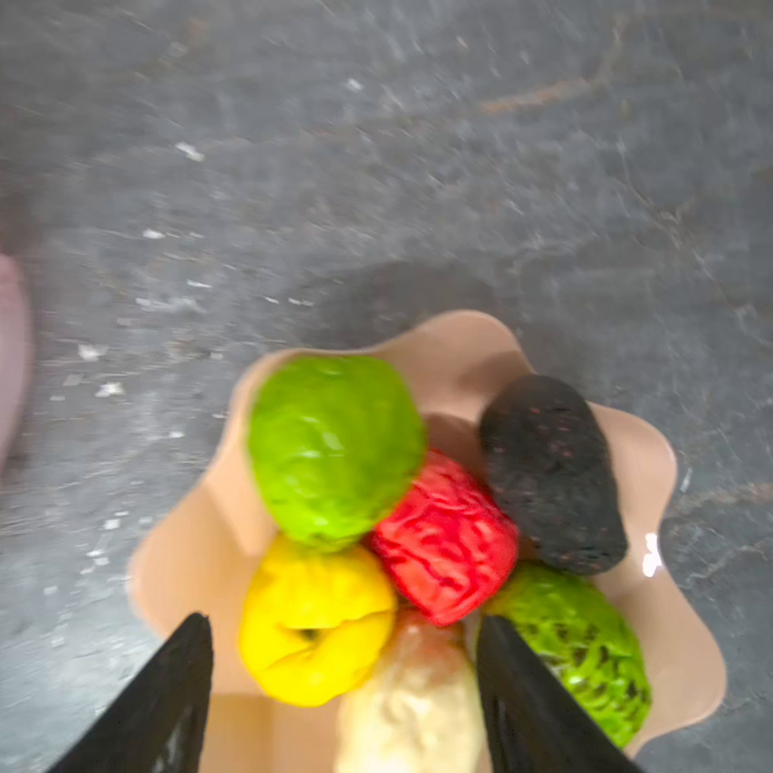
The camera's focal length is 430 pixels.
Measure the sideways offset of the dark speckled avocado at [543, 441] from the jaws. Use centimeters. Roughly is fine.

7 cm right

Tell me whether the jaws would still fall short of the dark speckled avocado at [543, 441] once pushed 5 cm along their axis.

Yes

